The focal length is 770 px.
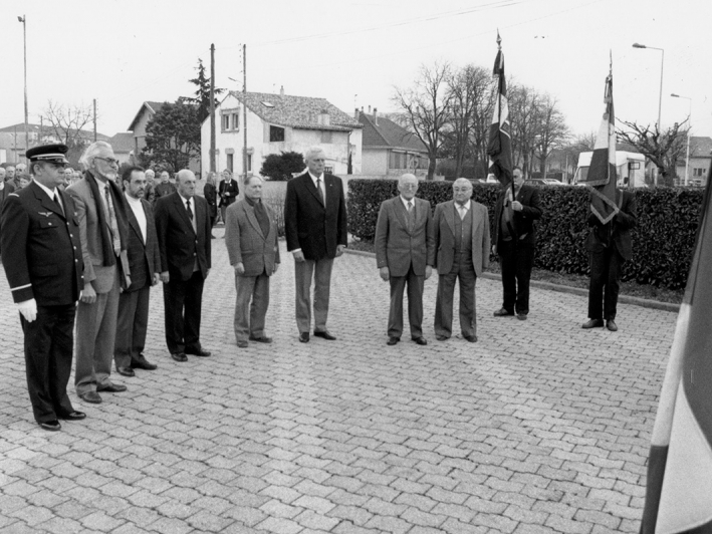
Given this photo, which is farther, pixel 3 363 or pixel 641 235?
pixel 641 235

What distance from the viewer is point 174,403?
21.6 feet

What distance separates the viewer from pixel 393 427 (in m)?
5.99

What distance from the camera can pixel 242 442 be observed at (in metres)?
5.60

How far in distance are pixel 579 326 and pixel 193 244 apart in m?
5.33

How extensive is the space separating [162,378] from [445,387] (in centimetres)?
270

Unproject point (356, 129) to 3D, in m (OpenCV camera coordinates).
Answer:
(0.00, -12.05, 67.76)

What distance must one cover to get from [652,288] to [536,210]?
3215mm

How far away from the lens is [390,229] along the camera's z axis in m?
9.20

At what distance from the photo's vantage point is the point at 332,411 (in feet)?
21.0

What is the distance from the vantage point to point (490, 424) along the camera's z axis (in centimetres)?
613

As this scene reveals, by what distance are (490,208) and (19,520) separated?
13.6 m

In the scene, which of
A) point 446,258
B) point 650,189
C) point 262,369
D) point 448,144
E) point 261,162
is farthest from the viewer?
point 448,144

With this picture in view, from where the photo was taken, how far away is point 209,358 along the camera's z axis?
8.25 meters

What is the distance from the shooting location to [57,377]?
5891 millimetres

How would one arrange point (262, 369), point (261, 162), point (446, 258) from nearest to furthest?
point (262, 369) < point (446, 258) < point (261, 162)

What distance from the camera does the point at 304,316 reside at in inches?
361

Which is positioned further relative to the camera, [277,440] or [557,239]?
[557,239]

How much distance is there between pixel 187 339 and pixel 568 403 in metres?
4.06

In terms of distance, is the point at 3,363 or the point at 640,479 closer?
the point at 640,479

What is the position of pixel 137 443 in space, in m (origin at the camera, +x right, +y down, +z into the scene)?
(-1.58, 1.27, 5.54)

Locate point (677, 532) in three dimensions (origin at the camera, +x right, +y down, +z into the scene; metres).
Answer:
(0.98, 0.81, 2.37)

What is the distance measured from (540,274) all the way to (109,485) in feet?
36.9
